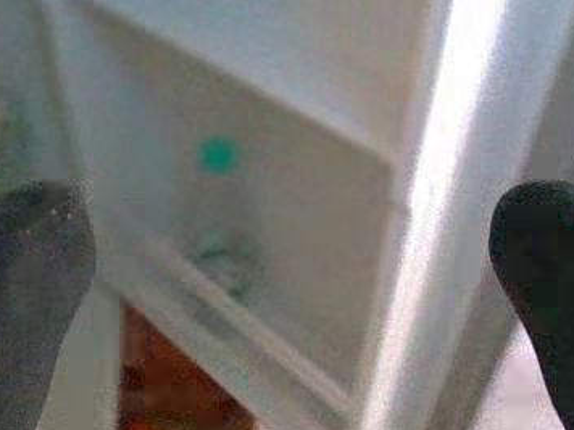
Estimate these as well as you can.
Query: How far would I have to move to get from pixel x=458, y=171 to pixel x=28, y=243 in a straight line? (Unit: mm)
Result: 305 millimetres
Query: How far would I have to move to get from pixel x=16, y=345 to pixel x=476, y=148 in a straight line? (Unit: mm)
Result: 309 millimetres
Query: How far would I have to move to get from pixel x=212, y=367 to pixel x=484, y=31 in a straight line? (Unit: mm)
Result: 410 millimetres
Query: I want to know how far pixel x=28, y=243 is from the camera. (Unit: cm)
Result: 7.9 centimetres
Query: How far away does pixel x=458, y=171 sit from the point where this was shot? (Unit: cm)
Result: 35.7 centimetres
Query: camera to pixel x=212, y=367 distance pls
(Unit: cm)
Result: 60.7 centimetres
